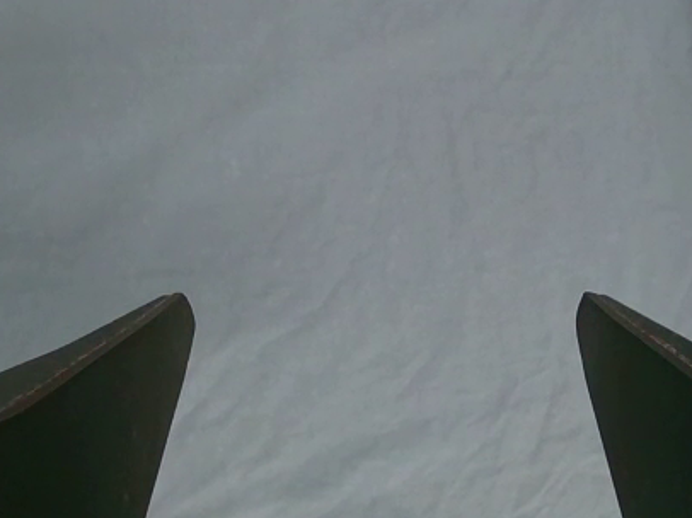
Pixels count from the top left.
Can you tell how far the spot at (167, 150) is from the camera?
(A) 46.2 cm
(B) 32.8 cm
B
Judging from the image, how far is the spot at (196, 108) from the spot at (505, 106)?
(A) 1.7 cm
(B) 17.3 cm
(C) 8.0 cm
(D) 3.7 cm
B
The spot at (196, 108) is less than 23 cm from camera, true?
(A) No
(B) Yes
A
